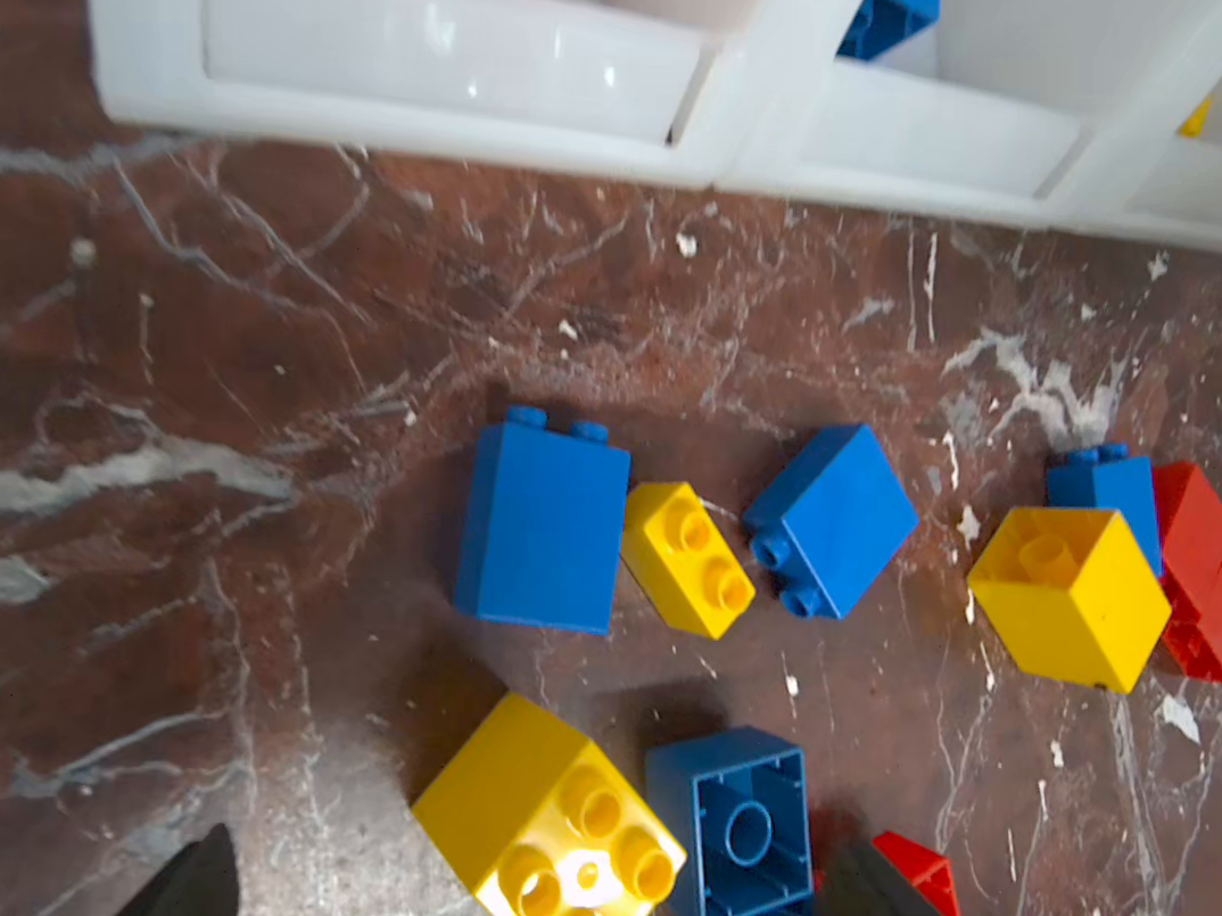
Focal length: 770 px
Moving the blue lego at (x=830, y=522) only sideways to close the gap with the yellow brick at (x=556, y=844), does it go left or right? left
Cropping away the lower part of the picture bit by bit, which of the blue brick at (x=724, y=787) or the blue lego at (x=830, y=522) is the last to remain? the blue lego
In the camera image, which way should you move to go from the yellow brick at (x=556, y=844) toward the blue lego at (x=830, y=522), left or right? right
